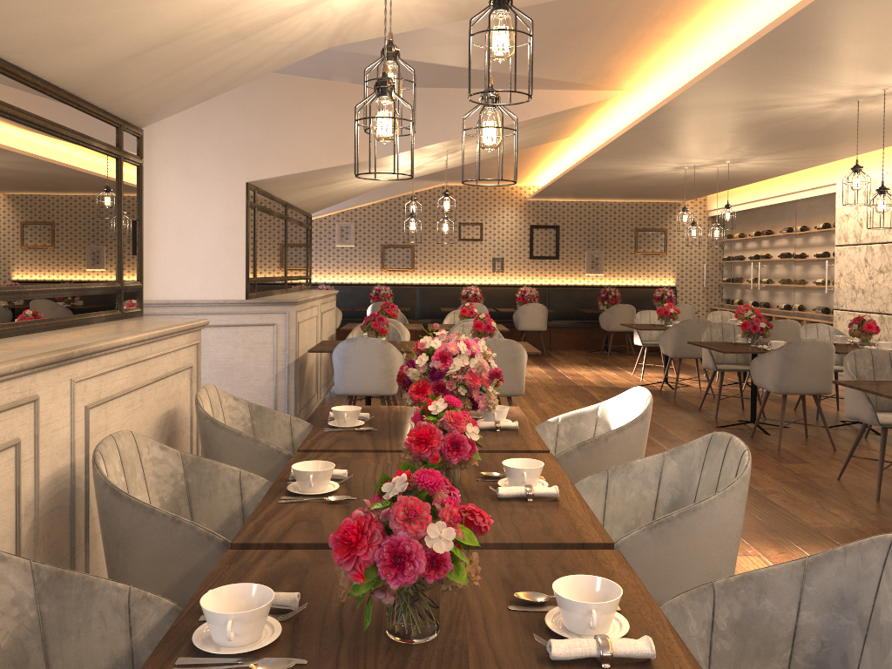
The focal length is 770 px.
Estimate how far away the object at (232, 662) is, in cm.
124.4
